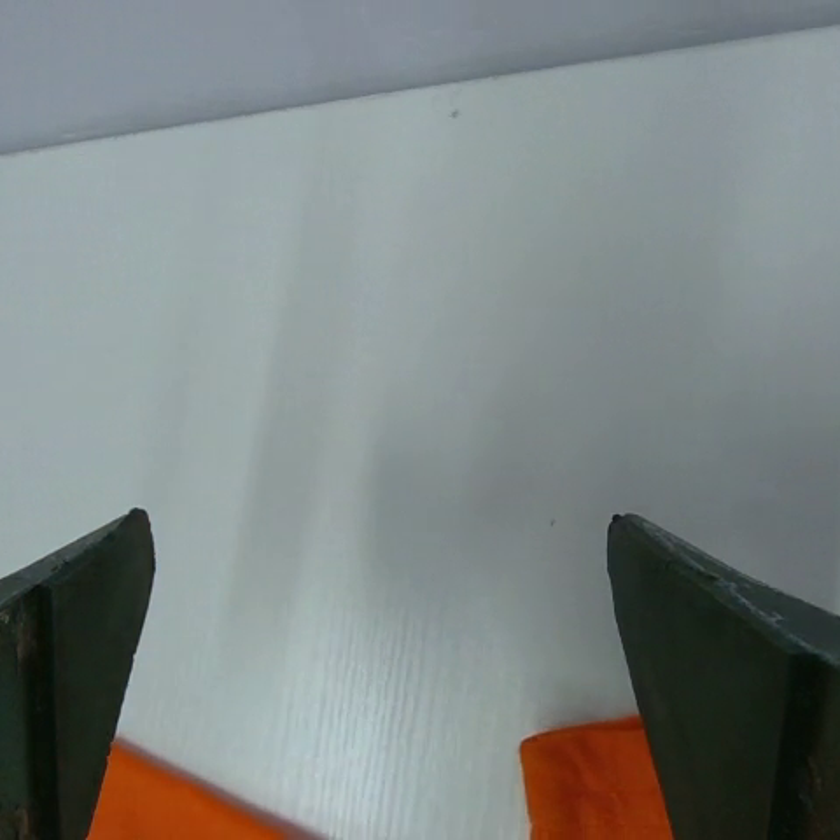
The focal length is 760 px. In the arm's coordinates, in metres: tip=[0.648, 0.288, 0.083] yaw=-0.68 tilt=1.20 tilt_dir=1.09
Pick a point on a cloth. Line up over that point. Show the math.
Cloth: at (592, 791)
Going straight down, the gripper lands at: (466, 552)
Gap right in the picture ~ 0.027 m
Gap up in the picture ~ -0.053 m
Picture right, in the arm's axes = (cos(yaw), sin(yaw)) = (cos(-0.68), sin(-0.68)) = (0.778, -0.629)
Picture up, in the arm's axes = (-sin(yaw), cos(yaw)) = (0.629, 0.778)
Move = gap right * picture right + gap up * picture up = 0.027 * (0.778, -0.629) + (-0.053) * (0.629, 0.778) = (-0.012, -0.058) m
Goal = tip + move = (0.648, 0.288) + (-0.012, -0.058) = (0.636, 0.230) m
Distance to move = sqrt((-0.012)**2 + (-0.058)**2) = 0.059 m
Lined up already (within 0.02 m)? 0.059 >= 0.02, so no
